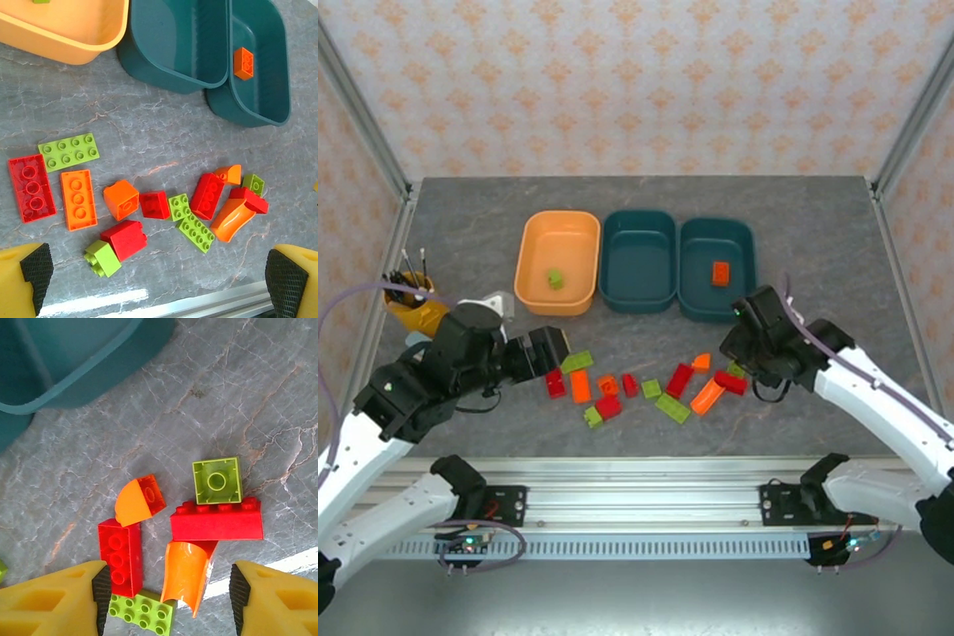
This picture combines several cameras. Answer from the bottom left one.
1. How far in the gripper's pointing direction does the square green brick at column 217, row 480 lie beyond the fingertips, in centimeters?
Around 9.8 cm
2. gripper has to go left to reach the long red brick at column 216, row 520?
No
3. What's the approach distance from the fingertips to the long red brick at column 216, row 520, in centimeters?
Around 7.7 cm
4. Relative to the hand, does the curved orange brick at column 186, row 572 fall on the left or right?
Right
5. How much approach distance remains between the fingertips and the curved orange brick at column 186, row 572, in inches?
Around 3.0 in
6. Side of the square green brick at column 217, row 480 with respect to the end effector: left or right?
Right
